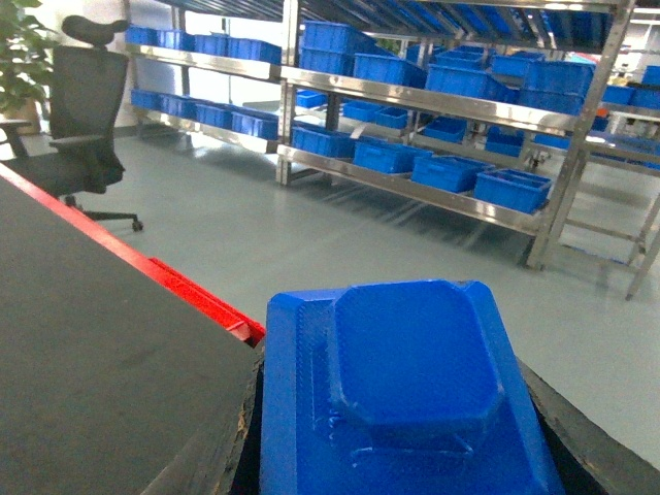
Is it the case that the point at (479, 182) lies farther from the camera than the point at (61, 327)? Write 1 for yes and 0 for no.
1

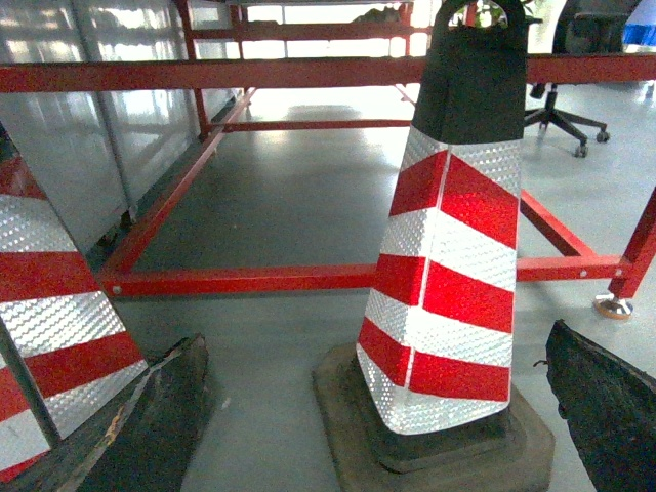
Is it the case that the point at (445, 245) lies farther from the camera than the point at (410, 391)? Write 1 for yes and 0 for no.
0

